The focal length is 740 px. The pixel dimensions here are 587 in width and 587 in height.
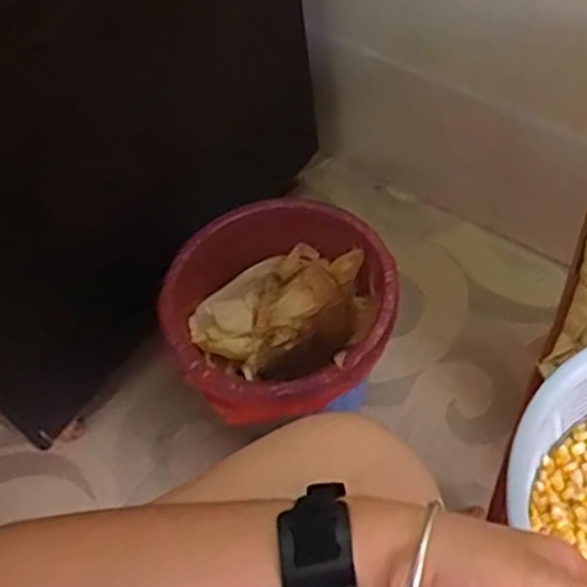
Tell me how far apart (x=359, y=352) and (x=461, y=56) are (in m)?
0.541

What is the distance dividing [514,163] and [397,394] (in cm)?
42.3

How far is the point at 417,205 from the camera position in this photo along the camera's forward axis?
4.281 ft

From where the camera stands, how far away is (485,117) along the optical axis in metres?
1.153

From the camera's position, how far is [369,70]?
122.3 cm

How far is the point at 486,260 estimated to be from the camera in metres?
1.182

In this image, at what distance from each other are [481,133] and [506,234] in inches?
7.23

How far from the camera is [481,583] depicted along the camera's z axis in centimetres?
35.9

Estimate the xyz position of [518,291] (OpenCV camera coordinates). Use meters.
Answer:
(0.365, -0.002, 1.149)

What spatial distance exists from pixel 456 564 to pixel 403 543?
0.028 metres

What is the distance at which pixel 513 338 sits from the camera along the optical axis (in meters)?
1.115

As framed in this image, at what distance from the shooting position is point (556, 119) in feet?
3.517

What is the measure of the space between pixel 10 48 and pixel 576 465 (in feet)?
1.724

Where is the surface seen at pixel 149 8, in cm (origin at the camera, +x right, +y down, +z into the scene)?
(-13.1, -26.9, 70.1)

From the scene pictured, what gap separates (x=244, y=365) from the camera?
90.8 cm

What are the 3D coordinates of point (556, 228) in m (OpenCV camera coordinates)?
(0.441, -0.107, 1.170)

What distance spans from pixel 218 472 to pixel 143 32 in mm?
458

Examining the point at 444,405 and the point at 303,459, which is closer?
the point at 303,459

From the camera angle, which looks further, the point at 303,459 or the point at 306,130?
the point at 306,130

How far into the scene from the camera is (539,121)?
1.094 m
